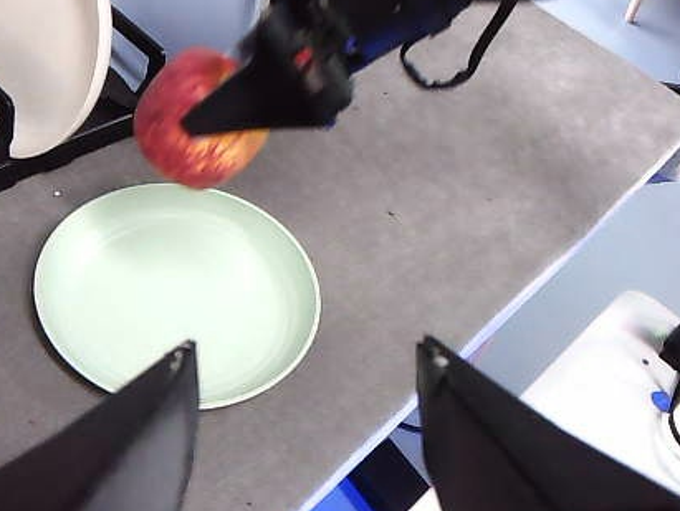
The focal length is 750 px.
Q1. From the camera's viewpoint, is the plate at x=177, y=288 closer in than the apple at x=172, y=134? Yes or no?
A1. No.

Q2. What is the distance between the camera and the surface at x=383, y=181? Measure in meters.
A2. Around 0.698 m.

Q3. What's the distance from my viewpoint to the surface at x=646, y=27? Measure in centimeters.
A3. Around 284.1 cm.

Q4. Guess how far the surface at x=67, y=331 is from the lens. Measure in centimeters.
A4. Around 50.0 cm.

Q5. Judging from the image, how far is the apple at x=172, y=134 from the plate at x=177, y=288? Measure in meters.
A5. Around 0.155 m.

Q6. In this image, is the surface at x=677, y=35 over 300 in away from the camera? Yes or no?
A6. No.

